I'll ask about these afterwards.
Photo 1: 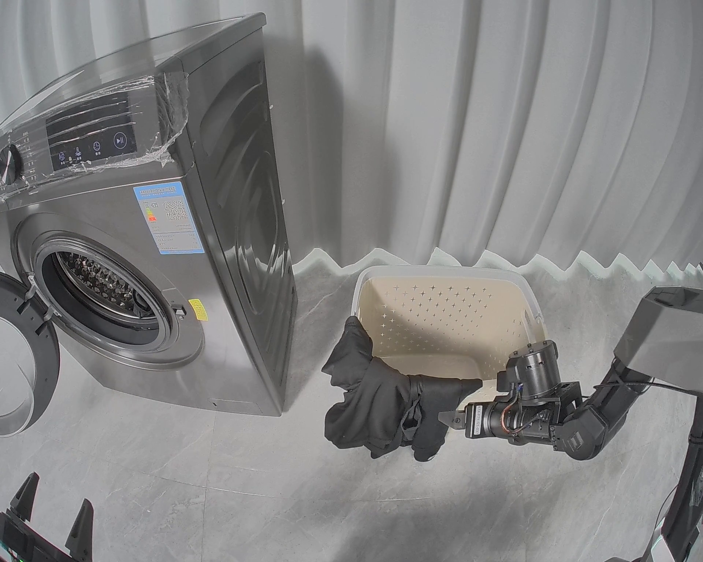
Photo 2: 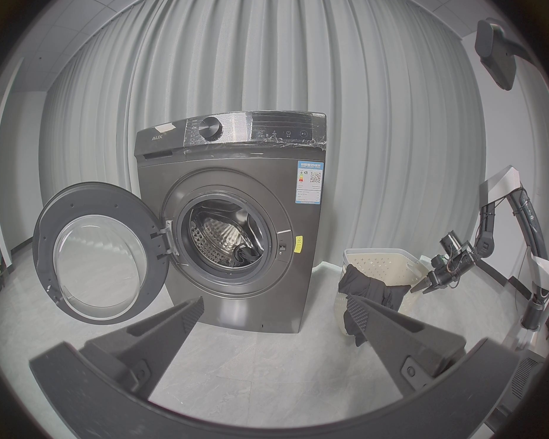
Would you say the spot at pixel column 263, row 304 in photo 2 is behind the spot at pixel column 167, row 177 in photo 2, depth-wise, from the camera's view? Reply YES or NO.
YES
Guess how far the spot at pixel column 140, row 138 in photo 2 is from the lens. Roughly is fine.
around 360 millimeters
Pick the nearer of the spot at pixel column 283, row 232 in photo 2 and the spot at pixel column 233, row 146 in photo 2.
the spot at pixel column 233, row 146 in photo 2
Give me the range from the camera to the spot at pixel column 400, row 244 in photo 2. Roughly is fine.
around 1059 millimeters
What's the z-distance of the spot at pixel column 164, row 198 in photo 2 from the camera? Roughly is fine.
around 427 millimeters
